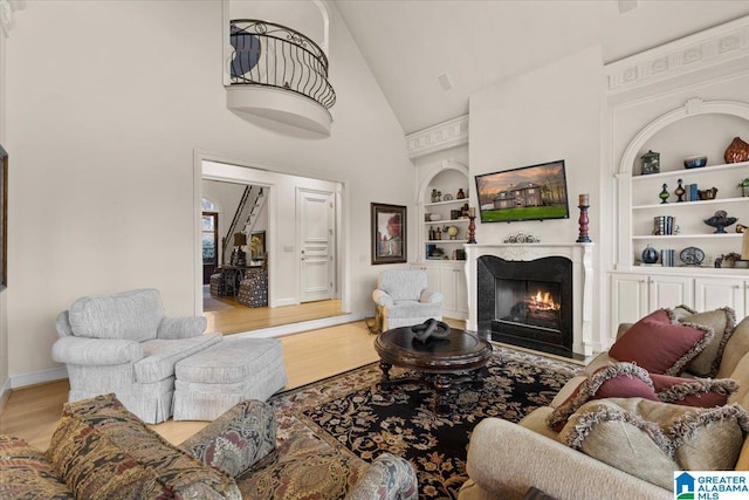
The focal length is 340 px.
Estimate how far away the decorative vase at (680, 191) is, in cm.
391.0
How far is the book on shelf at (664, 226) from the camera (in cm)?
396.5
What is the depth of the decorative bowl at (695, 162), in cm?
376.4
